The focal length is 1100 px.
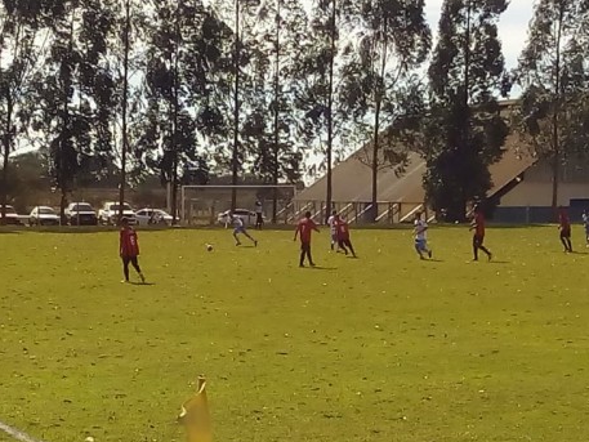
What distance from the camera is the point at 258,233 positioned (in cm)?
5444

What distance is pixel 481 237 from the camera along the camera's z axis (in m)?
34.1

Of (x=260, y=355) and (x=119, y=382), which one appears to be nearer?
(x=119, y=382)

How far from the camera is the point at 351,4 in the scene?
78.2 meters

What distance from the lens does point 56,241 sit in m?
46.3

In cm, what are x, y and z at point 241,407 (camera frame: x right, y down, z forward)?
(-54, 192, 1127)

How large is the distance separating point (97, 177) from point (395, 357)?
205 ft

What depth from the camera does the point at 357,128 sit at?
7853cm

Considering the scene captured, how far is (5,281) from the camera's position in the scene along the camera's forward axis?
26361 millimetres

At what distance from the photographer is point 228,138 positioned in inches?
3072

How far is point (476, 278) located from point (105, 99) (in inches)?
1997

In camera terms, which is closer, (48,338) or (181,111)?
(48,338)

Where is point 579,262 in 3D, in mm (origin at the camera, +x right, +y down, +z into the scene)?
(8630, 1253, 33755)

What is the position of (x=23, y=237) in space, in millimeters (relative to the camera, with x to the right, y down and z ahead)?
(-12447, 770, 49992)

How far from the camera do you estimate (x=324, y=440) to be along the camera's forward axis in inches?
387

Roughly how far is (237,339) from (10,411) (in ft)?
19.8

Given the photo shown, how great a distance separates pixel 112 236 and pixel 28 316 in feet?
105

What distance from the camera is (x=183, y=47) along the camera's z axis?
76907 mm

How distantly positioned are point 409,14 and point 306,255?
4555cm

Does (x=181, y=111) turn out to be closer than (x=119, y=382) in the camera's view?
No

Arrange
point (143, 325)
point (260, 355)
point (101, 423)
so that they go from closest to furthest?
point (101, 423), point (260, 355), point (143, 325)

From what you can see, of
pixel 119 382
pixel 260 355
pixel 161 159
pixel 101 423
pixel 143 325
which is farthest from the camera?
pixel 161 159

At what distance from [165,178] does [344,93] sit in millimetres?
13966
